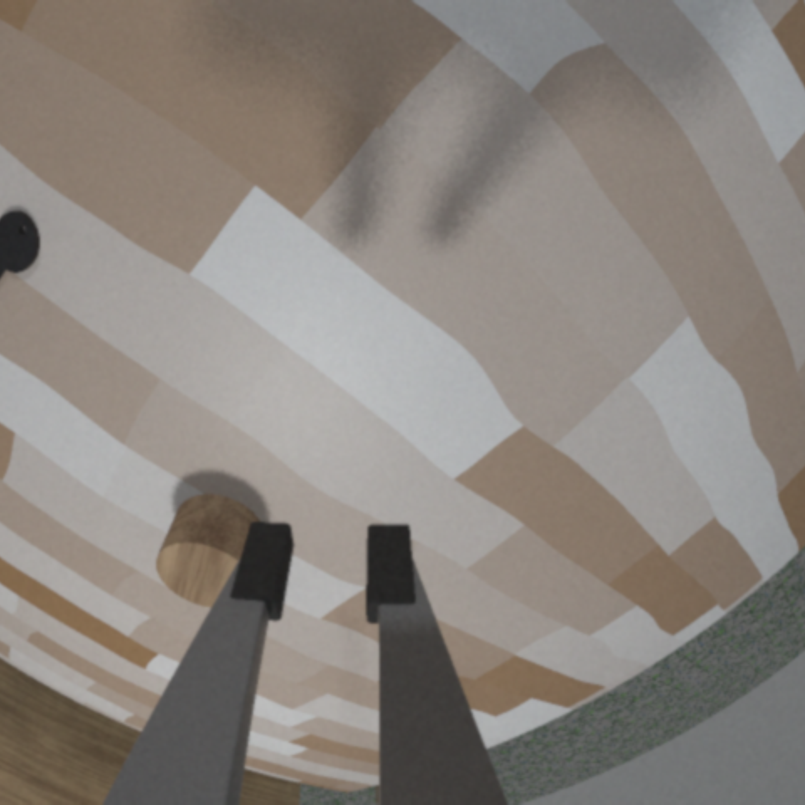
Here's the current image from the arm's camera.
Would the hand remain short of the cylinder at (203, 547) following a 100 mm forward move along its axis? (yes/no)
No.
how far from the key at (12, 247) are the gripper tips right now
168 mm.
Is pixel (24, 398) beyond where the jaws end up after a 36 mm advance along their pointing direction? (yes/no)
Yes.
